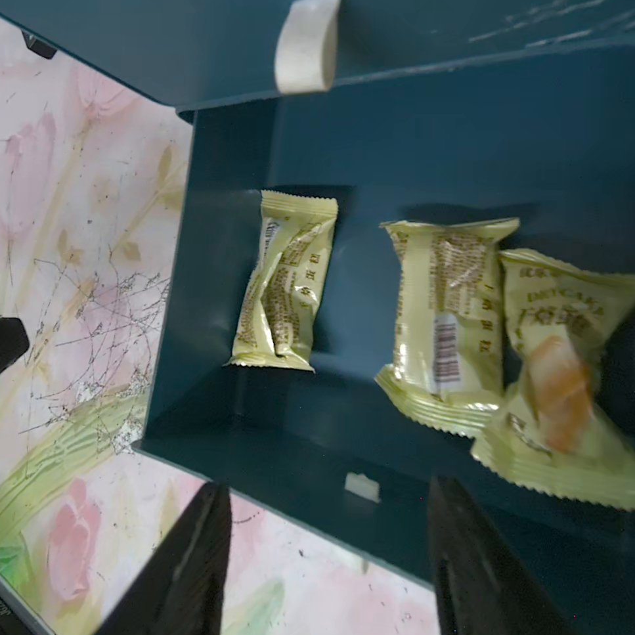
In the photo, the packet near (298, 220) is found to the left of the gripper.
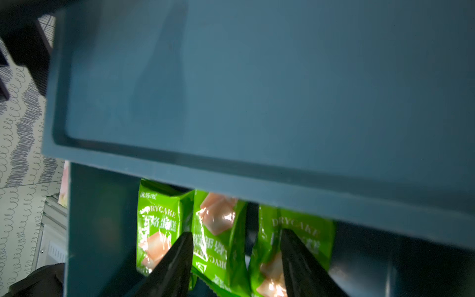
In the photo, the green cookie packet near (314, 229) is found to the right of the gripper.
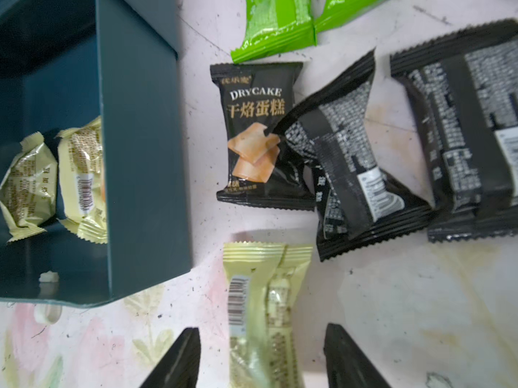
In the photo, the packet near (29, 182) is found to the left of the gripper.
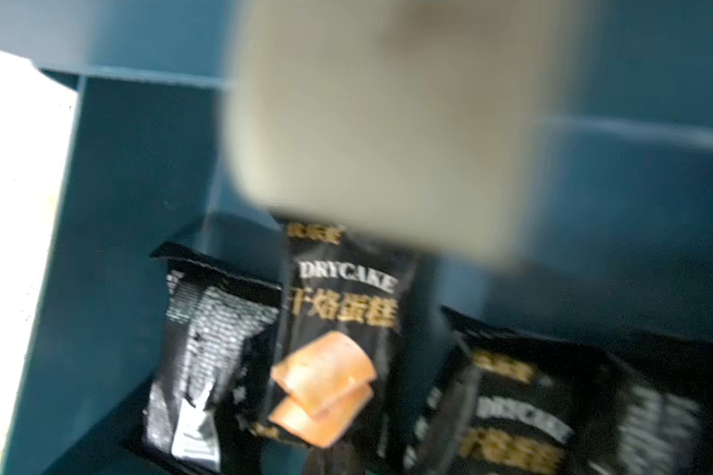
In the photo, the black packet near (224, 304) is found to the left of the gripper.
